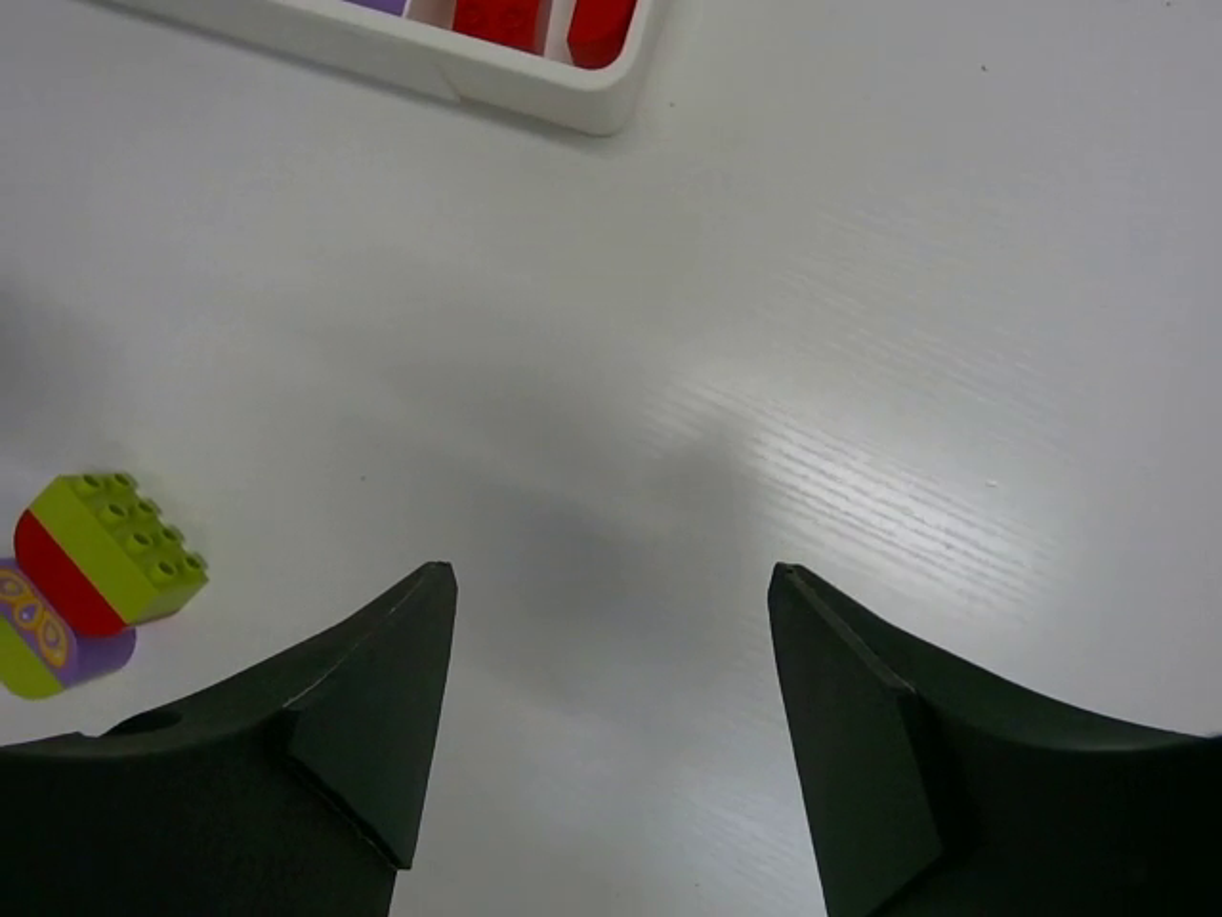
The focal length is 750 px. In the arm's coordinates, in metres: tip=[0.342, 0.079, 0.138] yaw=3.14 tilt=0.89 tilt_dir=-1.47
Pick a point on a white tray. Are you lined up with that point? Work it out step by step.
White tray: pixel (417, 56)
Where the gripper would land if it went straight down: (662, 531)
Error right in the image ≈ -0.080 m
Error up in the image ≈ 0.169 m
Image right, in the arm's axes = (cos(yaw), sin(yaw)) = (cos(3.14), sin(3.14)) = (-1.000, 0.002)
Image up, in the arm's axes = (-sin(yaw), cos(yaw)) = (-0.002, -1.000)
Move = error right × image right + error up × image up = -0.080 × (-1.000, 0.002) + 0.169 × (-0.002, -1.000) = (0.080, -0.169) m
Target = tip + move = (0.342, 0.079) + (0.080, -0.169) = (0.422, -0.090) m
Length of the move = √(0.080² + (-0.169)²) = 0.187 m
Lined up (within 0.02 m)? 0.187 ≥ 0.02, so no
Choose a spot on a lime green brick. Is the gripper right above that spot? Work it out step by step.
Lime green brick: pixel (117, 535)
Where the gripper would land if it went straight down: (662, 531)
Error right in the image ≈ -0.215 m
Error up in the image ≈ 0.000 m
Image right, in the arm's axes = (cos(yaw), sin(yaw)) = (cos(3.14), sin(3.14)) = (-1.000, 0.002)
Image up, in the arm's axes = (-sin(yaw), cos(yaw)) = (-0.002, -1.000)
Move = error right × image right + error up × image up = -0.215 × (-1.000, 0.002) + 0.000 × (-0.002, -1.000) = (0.215, 0.000) m
Target = tip + move = (0.342, 0.079) + (0.215, 0.000) = (0.557, 0.079) m
Length of the move = √(0.215² + 0.000²) = 0.215 m
Lined up (within 0.02 m)? 0.215 ≥ 0.02, so no
